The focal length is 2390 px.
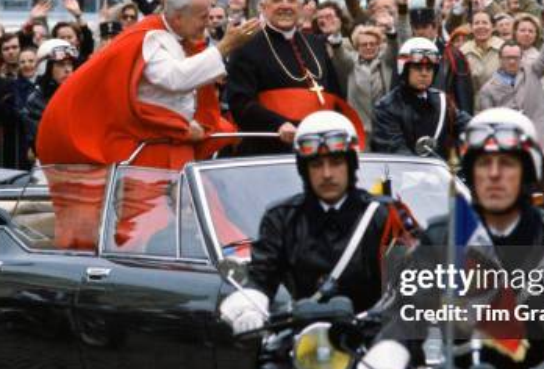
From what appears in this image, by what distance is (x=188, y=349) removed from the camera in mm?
10317

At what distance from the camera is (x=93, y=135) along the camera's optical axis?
13.1m

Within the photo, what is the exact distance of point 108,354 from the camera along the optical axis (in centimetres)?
1083

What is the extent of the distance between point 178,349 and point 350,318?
264 centimetres

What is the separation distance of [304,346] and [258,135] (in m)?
4.63

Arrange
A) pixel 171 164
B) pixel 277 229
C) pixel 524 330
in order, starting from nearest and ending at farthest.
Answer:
pixel 524 330 → pixel 277 229 → pixel 171 164

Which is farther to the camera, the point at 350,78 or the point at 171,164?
the point at 350,78

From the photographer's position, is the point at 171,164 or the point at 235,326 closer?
the point at 235,326

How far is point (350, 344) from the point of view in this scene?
25.8 ft

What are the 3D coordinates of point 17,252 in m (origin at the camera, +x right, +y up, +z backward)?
(-1.25, -0.33, -11.78)

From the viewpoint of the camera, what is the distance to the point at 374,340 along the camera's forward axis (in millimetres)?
7736

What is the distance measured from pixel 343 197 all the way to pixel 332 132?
347 mm

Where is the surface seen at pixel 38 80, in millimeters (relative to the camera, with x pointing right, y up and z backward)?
(-1870, 832, -19175)

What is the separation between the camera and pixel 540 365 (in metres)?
7.01

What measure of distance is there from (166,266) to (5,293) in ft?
3.84

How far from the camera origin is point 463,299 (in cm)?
716

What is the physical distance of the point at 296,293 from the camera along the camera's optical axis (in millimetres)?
8617

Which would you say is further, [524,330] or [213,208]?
[213,208]

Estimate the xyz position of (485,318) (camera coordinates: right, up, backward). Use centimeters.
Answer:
(64, -40, -715)

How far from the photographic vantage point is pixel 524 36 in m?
19.2

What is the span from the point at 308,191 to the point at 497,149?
1.59 m

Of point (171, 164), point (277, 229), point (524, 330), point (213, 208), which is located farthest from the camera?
point (171, 164)

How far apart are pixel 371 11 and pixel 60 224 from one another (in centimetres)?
876
